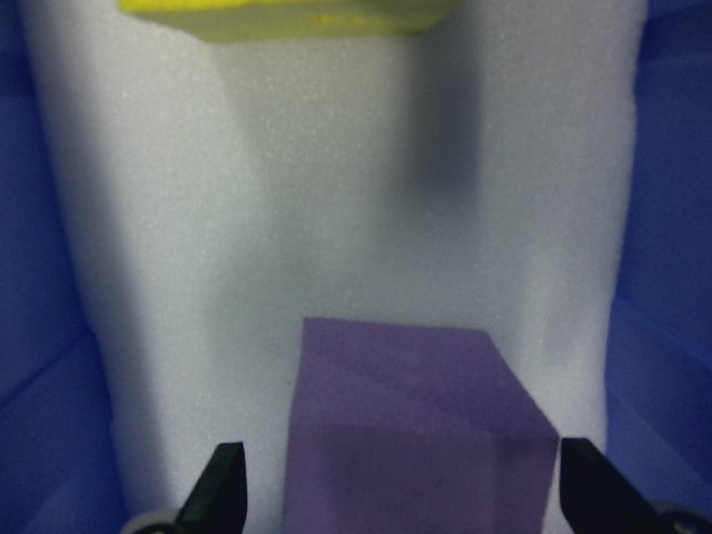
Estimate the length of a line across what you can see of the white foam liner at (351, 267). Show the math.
True size ≈ 17.2 cm
Endpoints: (77, 267), (616, 267)
Size in the image = 616 − 77 = 539 px
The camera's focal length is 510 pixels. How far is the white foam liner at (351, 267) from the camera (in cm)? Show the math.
Distance = focal length × true size / size in the image = 510 × 17.2 / 539 = 16.3 cm
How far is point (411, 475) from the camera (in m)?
0.12
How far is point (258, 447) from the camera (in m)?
0.18
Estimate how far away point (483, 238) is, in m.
0.17
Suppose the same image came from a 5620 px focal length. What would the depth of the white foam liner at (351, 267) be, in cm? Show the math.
Distance = focal length × true size / size in the image = 5620 × 17.2 / 539 = 179.3 cm
